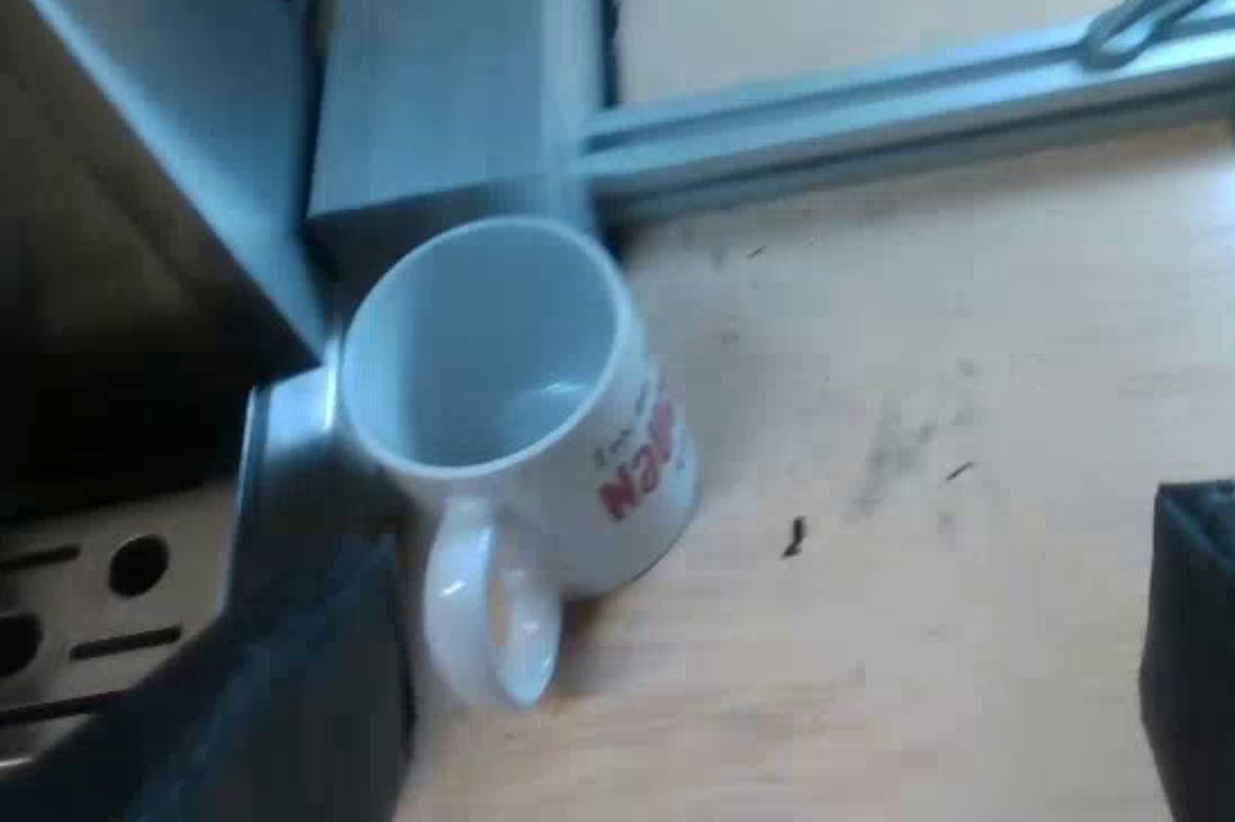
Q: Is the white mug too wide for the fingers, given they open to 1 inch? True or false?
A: true
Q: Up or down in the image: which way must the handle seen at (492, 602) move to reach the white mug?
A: up
